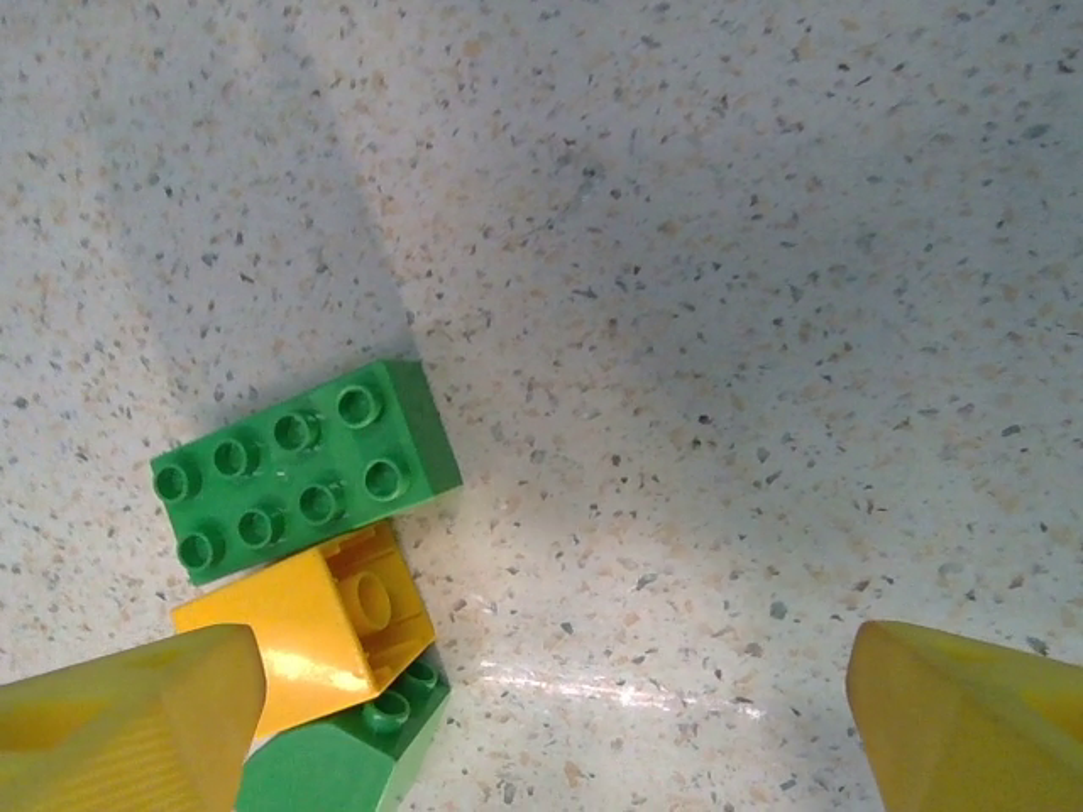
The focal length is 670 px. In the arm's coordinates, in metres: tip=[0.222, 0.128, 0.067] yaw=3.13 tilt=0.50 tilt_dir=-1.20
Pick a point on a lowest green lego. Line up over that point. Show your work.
Lowest green lego: at (346, 762)
Going straight down, the gripper lands at: (604, 565)
Gap right in the picture ~ -0.048 m
Gap up in the picture ~ -0.034 m
Picture right, in the arm's axes = (cos(yaw), sin(yaw)) = (cos(3.13), sin(3.13)) = (-1.000, 0.012)
Picture up, in the arm's axes = (-sin(yaw), cos(yaw)) = (-0.012, -1.000)
Move = gap right * picture right + gap up * picture up = -0.048 * (-1.000, 0.012) + (-0.034) * (-0.012, -1.000) = (0.048, 0.033) m
New position = tip + move = (0.222, 0.128) + (0.048, 0.033) = (0.270, 0.161) m
Length of the move = sqrt(0.048**2 + 0.033**2) = 0.058 m
Lined up already (within 0.02 m)? 0.058 >= 0.02, so no
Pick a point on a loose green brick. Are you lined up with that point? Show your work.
Loose green brick: at (305, 474)
Going straight down, the gripper lands at: (604, 565)
Gap right in the picture ~ -0.062 m
Gap up in the picture ~ 0.022 m
Picture right, in the arm's axes = (cos(yaw), sin(yaw)) = (cos(3.13), sin(3.13)) = (-1.000, 0.012)
Picture up, in the arm's axes = (-sin(yaw), cos(yaw)) = (-0.012, -1.000)
Move = gap right * picture right + gap up * picture up = -0.062 * (-1.000, 0.012) + 0.022 * (-0.012, -1.000) = (0.062, -0.023) m
New position = tip + move = (0.222, 0.128) + (0.062, -0.023) = (0.284, 0.105) m
Length of the move = sqrt(0.062**2 + (-0.023)**2) = 0.066 m
Lined up (within 0.02 m)? 0.066 >= 0.02, so no
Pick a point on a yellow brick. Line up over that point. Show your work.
Yellow brick: at (313, 636)
Going straight down, the gripper lands at: (604, 565)
Gap right in the picture ~ -0.054 m
Gap up in the picture ~ -0.009 m
Picture right, in the arm's axes = (cos(yaw), sin(yaw)) = (cos(3.13), sin(3.13)) = (-1.000, 0.012)
Picture up, in the arm's axes = (-sin(yaw), cos(yaw)) = (-0.012, -1.000)
Move = gap right * picture right + gap up * picture up = -0.054 * (-1.000, 0.012) + (-0.009) * (-0.012, -1.000) = (0.054, 0.008) m
New position = tip + move = (0.222, 0.128) + (0.054, 0.008) = (0.276, 0.136) m
Length of the move = sqrt(0.054**2 + 0.008**2) = 0.055 m
Lined up already (within 0.02 m)? 0.055 >= 0.02, so no
